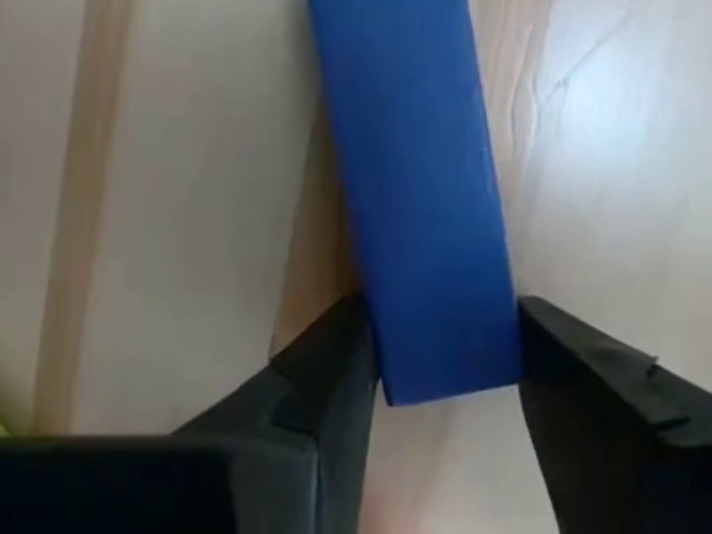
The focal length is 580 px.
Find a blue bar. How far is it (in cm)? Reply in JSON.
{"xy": [409, 162], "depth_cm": 9.1}
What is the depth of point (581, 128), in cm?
10.4
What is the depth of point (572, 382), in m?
0.07
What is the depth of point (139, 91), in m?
0.10
